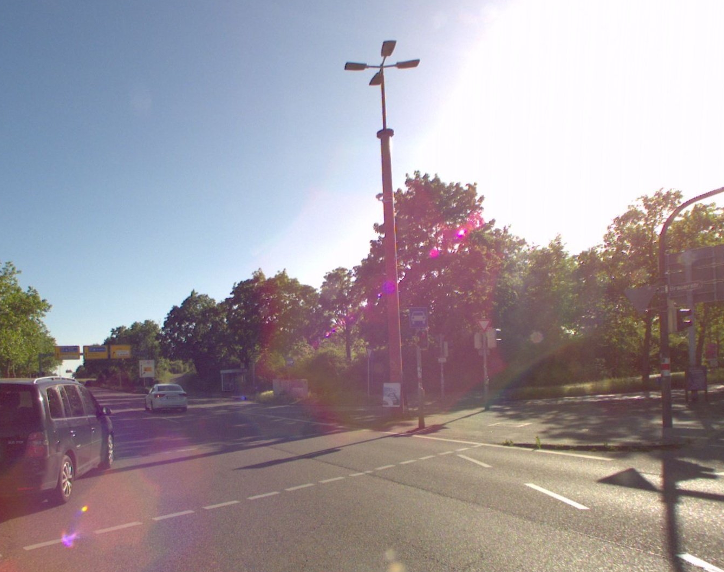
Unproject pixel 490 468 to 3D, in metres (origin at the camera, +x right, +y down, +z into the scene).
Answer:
(1.96, 2.84, 8.35)

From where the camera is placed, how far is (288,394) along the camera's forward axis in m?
31.3

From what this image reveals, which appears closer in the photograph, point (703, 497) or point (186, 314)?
point (703, 497)

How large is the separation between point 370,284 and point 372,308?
59.9 inches

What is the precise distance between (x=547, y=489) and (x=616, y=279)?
31092 mm

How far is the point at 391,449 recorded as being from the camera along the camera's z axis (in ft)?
34.6

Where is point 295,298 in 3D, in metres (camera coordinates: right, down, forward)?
(-6.58, 1.14, 50.27)

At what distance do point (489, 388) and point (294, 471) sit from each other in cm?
2714

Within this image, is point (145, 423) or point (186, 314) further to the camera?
point (186, 314)

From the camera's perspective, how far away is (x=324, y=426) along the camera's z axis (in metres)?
16.0

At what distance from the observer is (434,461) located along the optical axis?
886cm

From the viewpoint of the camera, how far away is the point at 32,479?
16.1ft

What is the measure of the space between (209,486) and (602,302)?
34.8 m

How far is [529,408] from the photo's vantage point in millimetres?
19560

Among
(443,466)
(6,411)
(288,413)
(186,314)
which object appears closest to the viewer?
(6,411)

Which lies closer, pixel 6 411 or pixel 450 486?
pixel 6 411

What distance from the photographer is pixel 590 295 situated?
113ft

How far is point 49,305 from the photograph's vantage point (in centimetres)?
3940

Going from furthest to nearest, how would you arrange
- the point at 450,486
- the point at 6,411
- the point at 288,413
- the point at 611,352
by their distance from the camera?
the point at 611,352
the point at 288,413
the point at 450,486
the point at 6,411

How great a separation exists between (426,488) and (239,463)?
143 inches

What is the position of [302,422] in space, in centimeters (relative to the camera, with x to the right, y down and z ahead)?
(-205, 456, 1740)

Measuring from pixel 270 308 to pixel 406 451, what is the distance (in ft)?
122

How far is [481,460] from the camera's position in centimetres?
905
